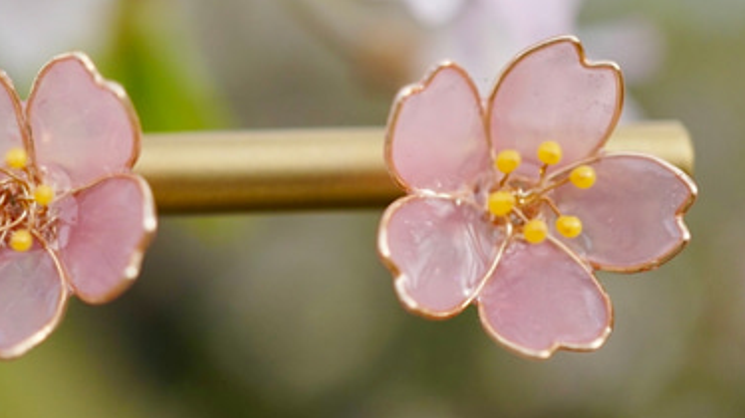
1. Tell me how far into the scene the flower center seen at x=8, y=202 sits, measured from the camera. Roughly is fine.
Approximately 10 cm
2. How far away from the viewer does the pink flower earring seen at x=522, y=202 sit? Roughly is fine.
Approximately 10 cm
3. Between the spot at pixel x=510, y=12 and the spot at pixel x=624, y=245, which is further from where the shot was taken?
The spot at pixel x=510, y=12
